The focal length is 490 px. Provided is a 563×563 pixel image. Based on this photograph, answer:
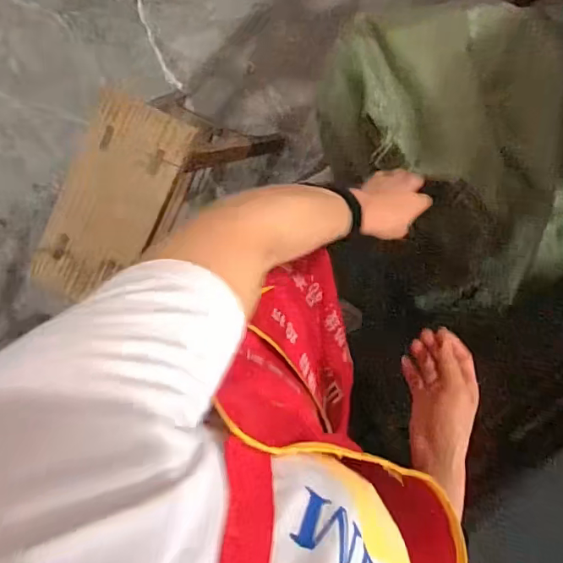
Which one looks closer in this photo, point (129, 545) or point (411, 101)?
point (129, 545)

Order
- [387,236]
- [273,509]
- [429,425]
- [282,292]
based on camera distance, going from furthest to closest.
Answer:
[282,292], [387,236], [429,425], [273,509]

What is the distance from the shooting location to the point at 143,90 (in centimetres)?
123.2

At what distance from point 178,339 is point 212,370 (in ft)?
0.07

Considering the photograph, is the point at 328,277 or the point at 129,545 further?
the point at 328,277

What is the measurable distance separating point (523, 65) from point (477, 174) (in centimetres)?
18.3

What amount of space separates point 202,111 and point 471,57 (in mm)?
737

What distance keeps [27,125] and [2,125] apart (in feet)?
0.30

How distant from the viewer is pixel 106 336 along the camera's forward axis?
19.7 cm

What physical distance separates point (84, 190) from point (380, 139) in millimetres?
485

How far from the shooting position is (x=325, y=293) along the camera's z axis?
2.552 feet

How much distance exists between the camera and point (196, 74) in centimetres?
122.7

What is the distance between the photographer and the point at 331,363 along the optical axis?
2.360 feet

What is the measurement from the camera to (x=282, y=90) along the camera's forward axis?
115.6cm

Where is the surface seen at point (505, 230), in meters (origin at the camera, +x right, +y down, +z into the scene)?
(0.372, -0.085, 0.766)

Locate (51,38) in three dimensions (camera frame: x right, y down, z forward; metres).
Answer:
(-0.556, -0.598, 1.198)

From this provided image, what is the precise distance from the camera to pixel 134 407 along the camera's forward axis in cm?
17.0

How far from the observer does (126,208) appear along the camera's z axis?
2.644 ft

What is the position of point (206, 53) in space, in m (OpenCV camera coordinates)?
(-0.185, -0.580, 1.204)

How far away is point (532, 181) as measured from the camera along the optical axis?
2.354 ft

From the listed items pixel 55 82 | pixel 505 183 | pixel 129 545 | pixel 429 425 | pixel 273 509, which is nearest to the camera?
pixel 129 545

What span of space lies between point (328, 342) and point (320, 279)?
0.11 meters

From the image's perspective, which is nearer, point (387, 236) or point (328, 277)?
point (387, 236)
